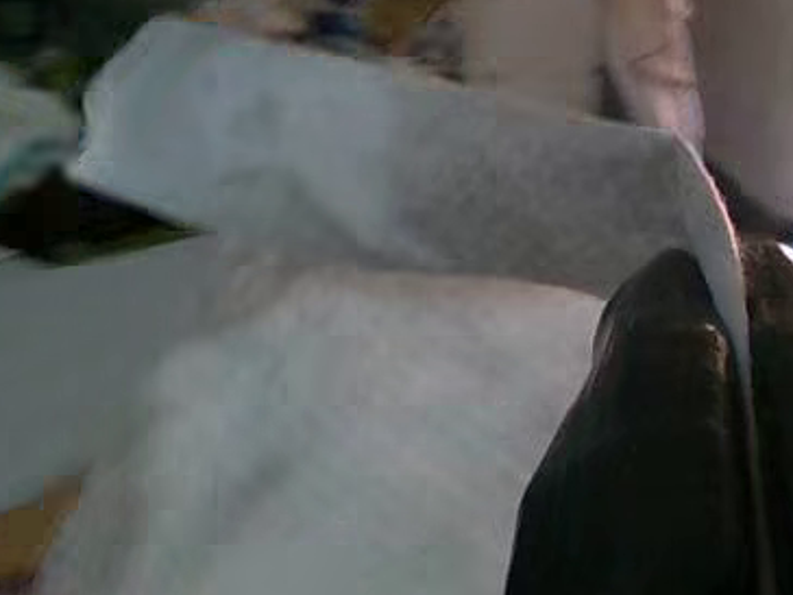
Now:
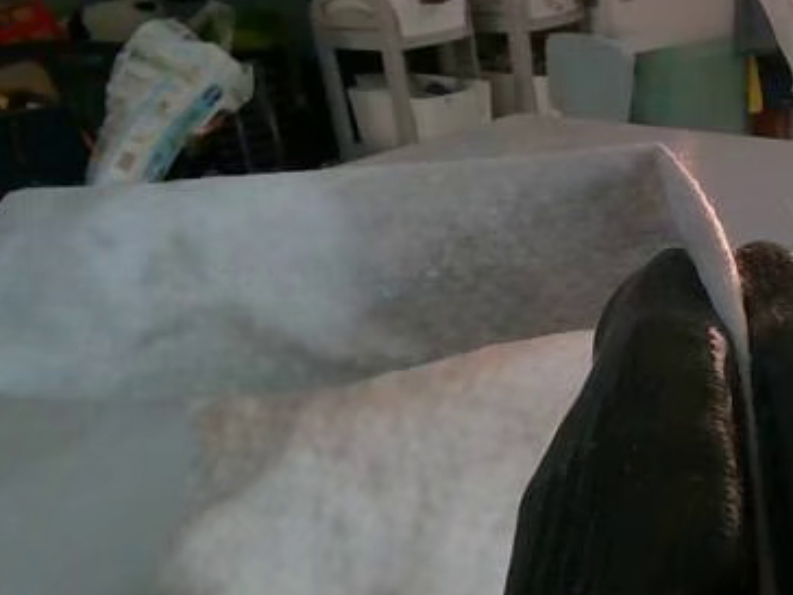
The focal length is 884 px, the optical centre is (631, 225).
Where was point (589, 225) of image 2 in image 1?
moved
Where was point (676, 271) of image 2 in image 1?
on the gripper
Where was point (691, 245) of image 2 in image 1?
on the gripper
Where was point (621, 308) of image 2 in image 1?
on the gripper
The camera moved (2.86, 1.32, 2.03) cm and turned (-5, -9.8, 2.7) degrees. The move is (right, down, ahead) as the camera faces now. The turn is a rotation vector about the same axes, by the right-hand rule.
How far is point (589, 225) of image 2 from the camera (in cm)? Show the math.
Same point in image 1: it moved, so can't triangulate
Estimated depth ≈ 10.2 cm
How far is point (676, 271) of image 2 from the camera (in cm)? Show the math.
Same point in image 1: it moves with the camera, so can't triangulate
Estimated depth ≈ 8.4 cm
